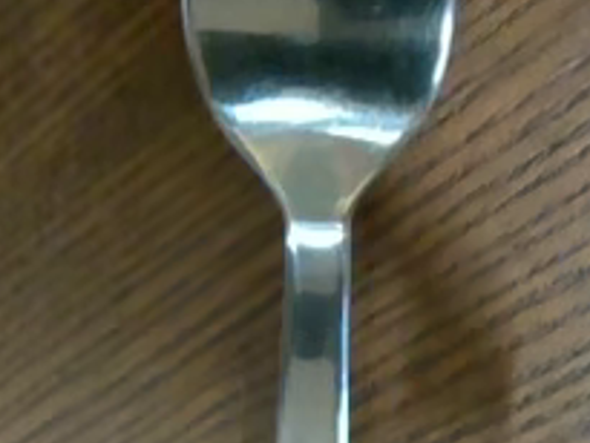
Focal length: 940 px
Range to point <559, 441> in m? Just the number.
0.120
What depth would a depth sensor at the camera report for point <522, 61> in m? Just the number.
0.107
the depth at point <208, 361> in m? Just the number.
0.122
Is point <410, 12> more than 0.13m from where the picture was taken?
no
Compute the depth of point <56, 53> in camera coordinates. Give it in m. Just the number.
0.113
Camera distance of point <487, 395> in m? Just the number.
0.119
